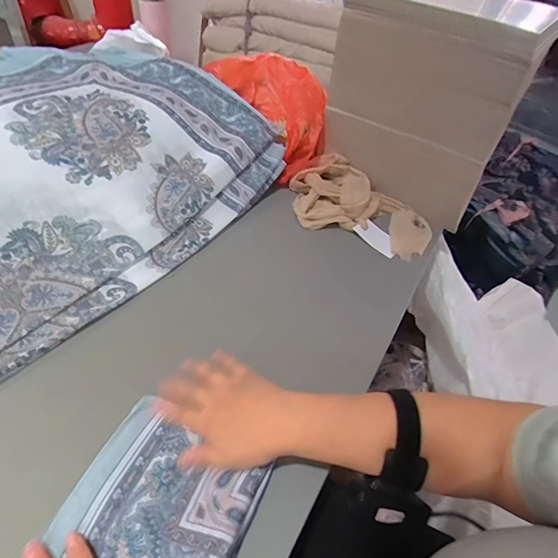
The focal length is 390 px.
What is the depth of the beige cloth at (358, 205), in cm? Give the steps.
Endpoints: (298, 172), (410, 259)
Physical size ≈ 24.3 cm
Size in the image = √((410 − 298)² + (259 − 172)²) = 142 px
Distance = focal length × physical size / size in the image = 390 × 24.3 / 142 = 66.7 cm
